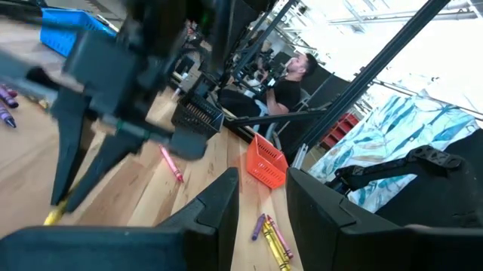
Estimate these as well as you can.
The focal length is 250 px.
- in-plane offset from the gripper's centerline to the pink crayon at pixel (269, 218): 2 inches to the right, 10 inches down
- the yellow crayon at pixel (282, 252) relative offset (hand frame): 2 inches to the right, 11 inches down, 9 inches forward
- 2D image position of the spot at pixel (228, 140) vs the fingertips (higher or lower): higher
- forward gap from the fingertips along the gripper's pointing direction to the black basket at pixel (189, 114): 16 inches
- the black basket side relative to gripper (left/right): left
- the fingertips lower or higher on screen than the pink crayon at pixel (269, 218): higher
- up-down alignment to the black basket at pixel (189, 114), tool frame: 3 inches down
